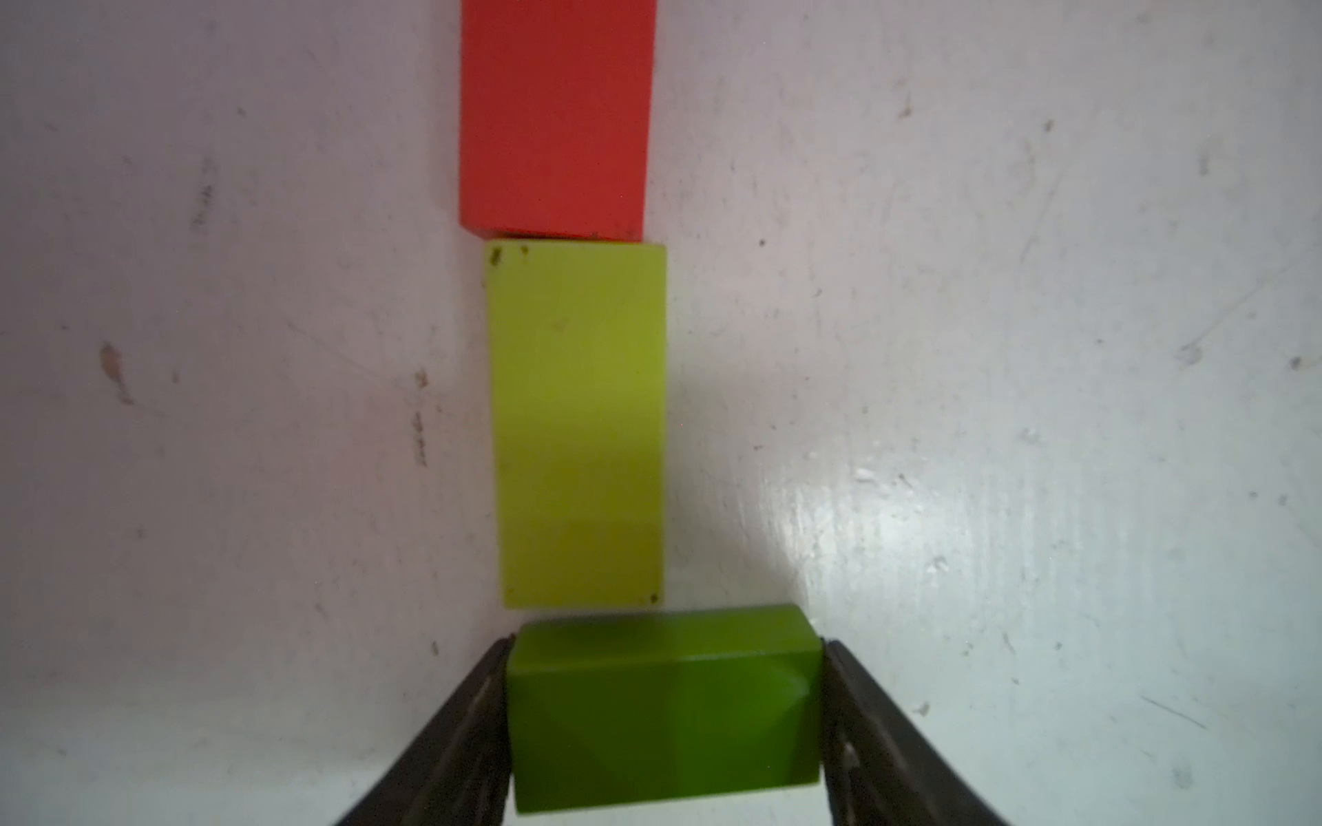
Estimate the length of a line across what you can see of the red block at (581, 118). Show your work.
Actual size ~ 2.9 cm
Endpoints: (460, 117), (649, 120)
Size in pixels = sqrt((649 - 460)**2 + (120 - 117)**2) = 189 px
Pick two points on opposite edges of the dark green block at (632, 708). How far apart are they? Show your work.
Actual size ~ 5.7 cm
Endpoints: (508, 719), (821, 693)
Size in pixels = sqrt((821 - 508)**2 + (719 - 693)**2) = 314 px
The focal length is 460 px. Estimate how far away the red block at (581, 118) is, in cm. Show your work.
Distance = focal length * actual size / size in pixels = 460 * 2.9 / 189 = 7.1 cm
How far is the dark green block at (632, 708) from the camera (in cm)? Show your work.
Distance = focal length * actual size / size in pixels = 460 * 5.7 / 314 = 8.4 cm
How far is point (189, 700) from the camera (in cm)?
9.6
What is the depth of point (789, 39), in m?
0.083
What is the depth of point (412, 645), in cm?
9.7
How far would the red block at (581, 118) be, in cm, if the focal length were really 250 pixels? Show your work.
Distance = focal length * actual size / size in pixels = 250 * 2.9 / 189 = 3.8 cm
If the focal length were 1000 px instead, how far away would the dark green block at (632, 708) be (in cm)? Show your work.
Distance = focal length * actual size / size in pixels = 1000 * 5.7 / 314 = 18.2 cm
